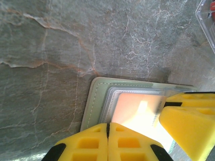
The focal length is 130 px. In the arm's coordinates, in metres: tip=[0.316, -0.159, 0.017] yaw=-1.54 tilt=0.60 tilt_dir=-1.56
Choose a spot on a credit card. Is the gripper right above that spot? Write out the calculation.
Credit card: pixel (134, 110)
Spot straight below the gripper: (102, 124)
Gap right in the picture ≈ 0.030 m
Gap up in the picture ≈ 0.001 m
Picture right, in the arm's axes = (cos(yaw), sin(yaw)) = (cos(-1.54), sin(-1.54)) = (0.031, -1.000)
Picture up, in the arm's axes = (-sin(yaw), cos(yaw)) = (1.000, 0.031)
Move = gap right × picture right + gap up × picture up = 0.030 × (0.031, -1.000) + 0.001 × (1.000, 0.031) = (0.002, -0.030) m
Target = tip + move = (0.316, -0.159) + (0.002, -0.030) = (0.318, -0.189) m
Distance to move = √(0.002² + (-0.030)²) = 0.030 m
Lined up (within 0.02 m)? 0.030 ≥ 0.02, so no
